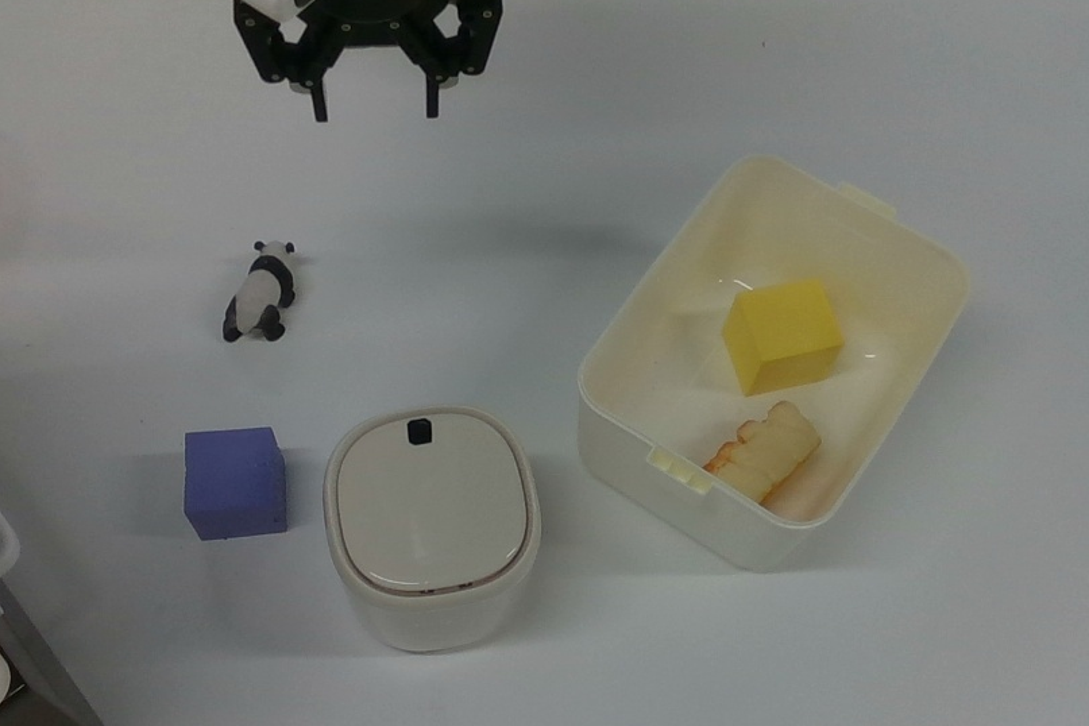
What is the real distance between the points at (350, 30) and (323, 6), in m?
0.038
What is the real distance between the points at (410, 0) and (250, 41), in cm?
10.1
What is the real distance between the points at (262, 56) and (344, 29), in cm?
5.5
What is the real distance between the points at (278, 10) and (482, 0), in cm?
14.8
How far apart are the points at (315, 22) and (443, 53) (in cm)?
8.0
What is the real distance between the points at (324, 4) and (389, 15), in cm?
3.2
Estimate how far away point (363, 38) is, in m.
0.644
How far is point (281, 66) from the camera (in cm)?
66.3
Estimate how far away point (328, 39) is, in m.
0.634
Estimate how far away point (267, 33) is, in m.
0.636
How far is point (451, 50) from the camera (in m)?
0.674
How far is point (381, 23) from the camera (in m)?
0.633
